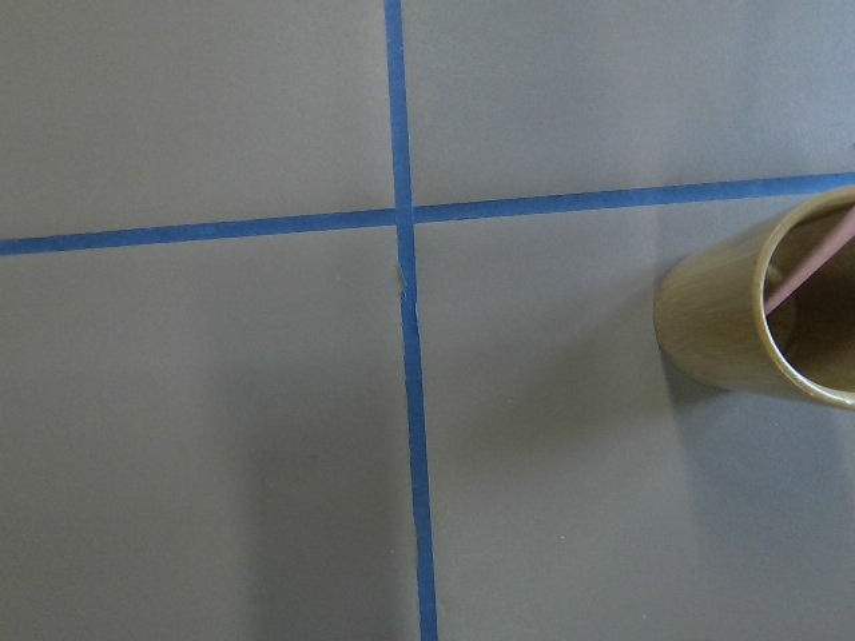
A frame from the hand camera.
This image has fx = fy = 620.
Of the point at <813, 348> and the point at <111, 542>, the point at <111, 542> is lower.
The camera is 36 centimetres above the work surface.
